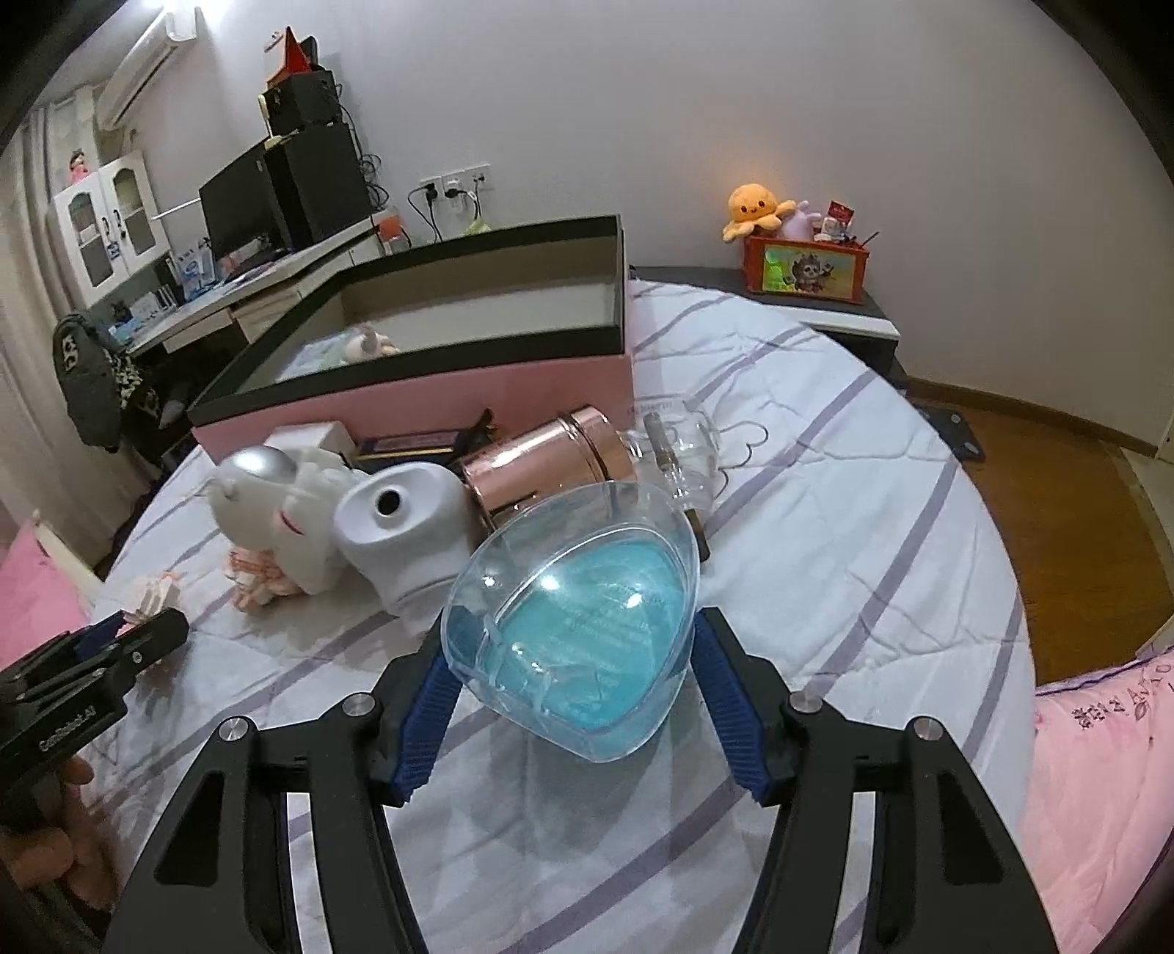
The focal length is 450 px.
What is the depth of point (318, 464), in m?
0.14
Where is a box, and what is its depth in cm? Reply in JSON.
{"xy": [813, 269], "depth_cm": 92.6}
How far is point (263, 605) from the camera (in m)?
0.17
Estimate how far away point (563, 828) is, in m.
0.10
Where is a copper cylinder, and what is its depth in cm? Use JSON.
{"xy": [577, 448], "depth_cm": 15.0}
